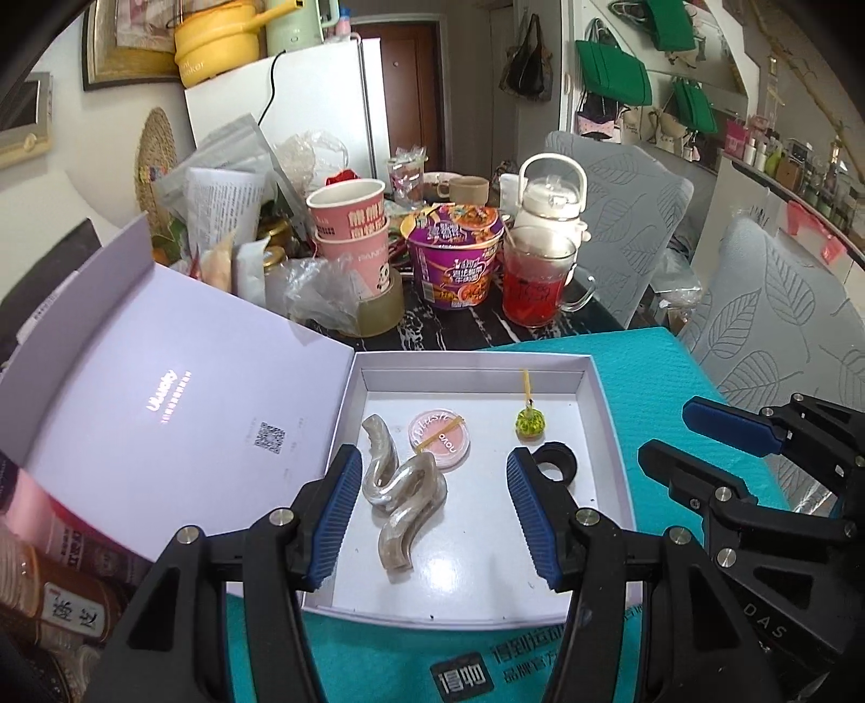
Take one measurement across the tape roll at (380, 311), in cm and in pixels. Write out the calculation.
Actual span: about 8.7 cm
Opposite edges: (357, 337), (403, 287)
Span in pixels = sqrt((403 - 357)^2 + (337 - 287)^2) = 68 px
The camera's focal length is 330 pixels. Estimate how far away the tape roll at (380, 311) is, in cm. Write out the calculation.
Depth = focal length * actual span / span in pixels = 330 * 8.7 / 68 = 42.2 cm
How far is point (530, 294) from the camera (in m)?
0.37
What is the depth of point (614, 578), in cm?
5.2
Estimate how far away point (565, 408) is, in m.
0.31
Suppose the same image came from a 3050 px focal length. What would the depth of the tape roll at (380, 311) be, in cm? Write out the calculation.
Depth = focal length * actual span / span in pixels = 3050 * 8.7 / 68 = 390.2 cm
